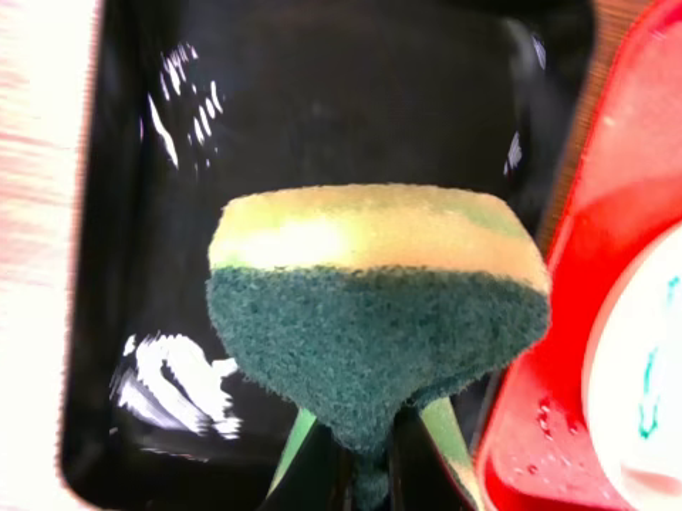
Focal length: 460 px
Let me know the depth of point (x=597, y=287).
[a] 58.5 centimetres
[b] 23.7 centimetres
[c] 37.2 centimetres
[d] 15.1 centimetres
b
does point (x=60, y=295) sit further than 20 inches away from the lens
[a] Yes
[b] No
b
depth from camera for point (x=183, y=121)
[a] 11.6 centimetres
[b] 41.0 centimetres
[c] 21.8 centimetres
c
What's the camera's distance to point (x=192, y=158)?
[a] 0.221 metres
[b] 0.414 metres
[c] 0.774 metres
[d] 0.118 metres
a
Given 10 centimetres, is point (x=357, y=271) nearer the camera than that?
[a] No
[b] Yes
b
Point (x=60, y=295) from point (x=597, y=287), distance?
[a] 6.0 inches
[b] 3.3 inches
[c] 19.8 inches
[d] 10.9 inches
d
